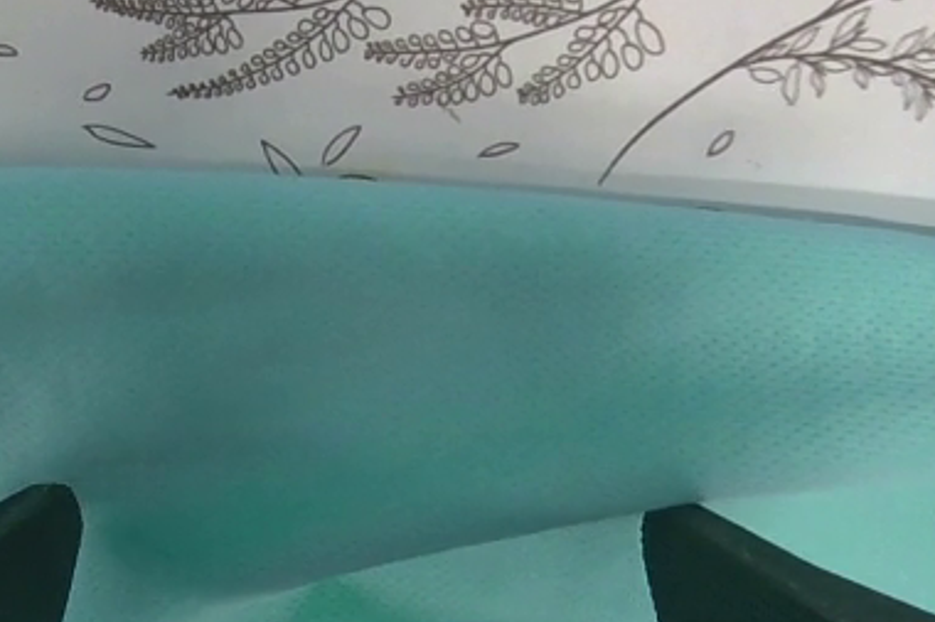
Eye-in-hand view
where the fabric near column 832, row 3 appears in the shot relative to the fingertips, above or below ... above
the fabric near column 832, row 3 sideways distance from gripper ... 6.1 cm to the right
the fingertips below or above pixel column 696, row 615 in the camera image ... above
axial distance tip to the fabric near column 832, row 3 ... 3.4 cm
